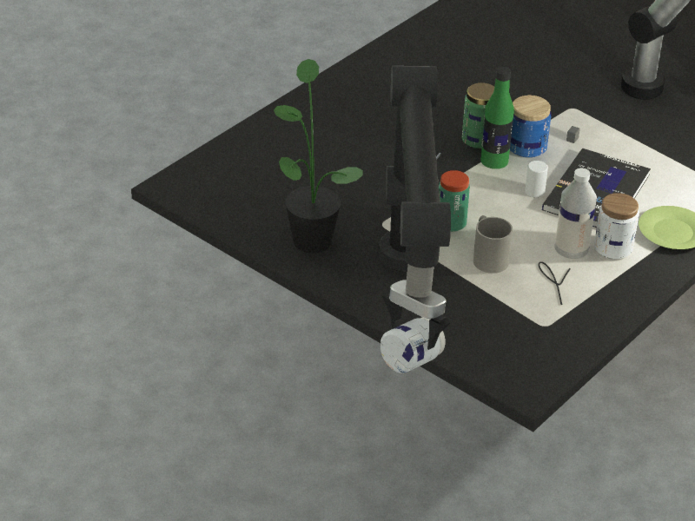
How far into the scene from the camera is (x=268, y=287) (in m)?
4.490

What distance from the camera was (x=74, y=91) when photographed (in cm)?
520.8

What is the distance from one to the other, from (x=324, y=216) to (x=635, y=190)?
693 mm

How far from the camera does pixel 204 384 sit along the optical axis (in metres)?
4.192

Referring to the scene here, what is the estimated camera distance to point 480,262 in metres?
3.266

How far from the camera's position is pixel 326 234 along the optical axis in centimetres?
327.8

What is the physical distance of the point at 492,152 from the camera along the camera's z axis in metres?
3.518

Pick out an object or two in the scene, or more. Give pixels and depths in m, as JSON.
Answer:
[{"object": "jar", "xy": [456, 195], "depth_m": 3.306}]

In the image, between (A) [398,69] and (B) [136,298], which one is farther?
(B) [136,298]

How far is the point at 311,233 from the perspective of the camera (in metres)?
3.263

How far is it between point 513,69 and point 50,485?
1.471 meters

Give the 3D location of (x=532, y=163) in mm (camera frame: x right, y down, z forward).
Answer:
(388, -203, 3447)

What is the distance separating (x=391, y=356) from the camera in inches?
114.71

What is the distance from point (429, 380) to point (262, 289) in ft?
1.843

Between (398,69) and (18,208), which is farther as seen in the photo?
(18,208)

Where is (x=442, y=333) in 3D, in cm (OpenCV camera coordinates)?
(17.0, 13.1, 293.8)

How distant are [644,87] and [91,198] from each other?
176.8 centimetres

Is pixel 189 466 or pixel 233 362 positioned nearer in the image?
pixel 189 466
